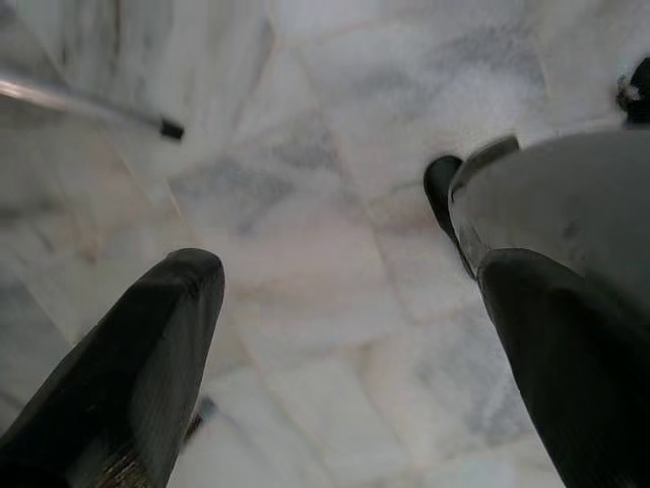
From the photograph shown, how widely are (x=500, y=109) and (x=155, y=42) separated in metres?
0.482

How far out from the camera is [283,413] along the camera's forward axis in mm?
713

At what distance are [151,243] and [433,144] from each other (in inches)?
18.03

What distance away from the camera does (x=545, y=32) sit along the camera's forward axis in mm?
513

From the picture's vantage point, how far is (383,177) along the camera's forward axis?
0.584 metres

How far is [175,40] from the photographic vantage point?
57.4cm

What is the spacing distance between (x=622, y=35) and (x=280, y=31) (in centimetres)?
42.5

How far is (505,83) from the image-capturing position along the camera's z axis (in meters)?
0.533

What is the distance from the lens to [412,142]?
1.857ft

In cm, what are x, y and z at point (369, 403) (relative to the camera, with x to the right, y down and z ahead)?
(6.6, 26.0, 68.3)

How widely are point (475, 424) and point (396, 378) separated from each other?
14.9 centimetres

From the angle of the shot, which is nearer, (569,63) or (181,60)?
(569,63)

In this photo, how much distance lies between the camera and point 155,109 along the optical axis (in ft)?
1.983

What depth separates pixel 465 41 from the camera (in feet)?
1.725

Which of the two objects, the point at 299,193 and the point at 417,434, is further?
the point at 417,434

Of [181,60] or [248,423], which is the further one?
[248,423]

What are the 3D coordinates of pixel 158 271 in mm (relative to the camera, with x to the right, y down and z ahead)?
(-34, 5, 83)

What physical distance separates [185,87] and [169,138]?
3.02 inches

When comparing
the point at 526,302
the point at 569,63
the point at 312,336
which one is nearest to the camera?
the point at 526,302

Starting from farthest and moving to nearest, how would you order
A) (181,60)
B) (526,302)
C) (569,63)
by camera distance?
(181,60), (569,63), (526,302)

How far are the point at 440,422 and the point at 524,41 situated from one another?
0.572 m

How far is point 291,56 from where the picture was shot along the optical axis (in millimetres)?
557

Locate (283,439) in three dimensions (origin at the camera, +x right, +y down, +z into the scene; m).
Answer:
(-0.079, 0.342, 0.729)
